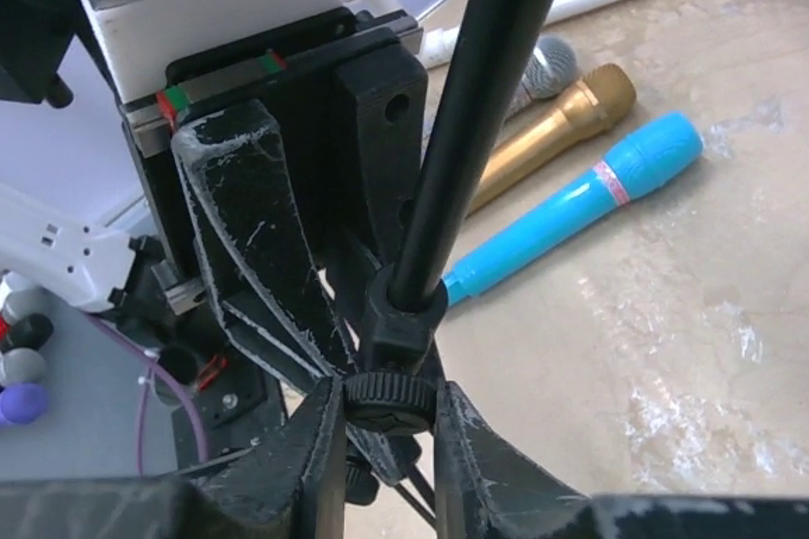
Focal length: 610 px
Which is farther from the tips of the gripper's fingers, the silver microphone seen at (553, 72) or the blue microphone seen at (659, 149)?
the silver microphone

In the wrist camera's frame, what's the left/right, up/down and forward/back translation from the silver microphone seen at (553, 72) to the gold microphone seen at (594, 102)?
right 2.2 cm / down 3.7 cm / back 3.8 cm

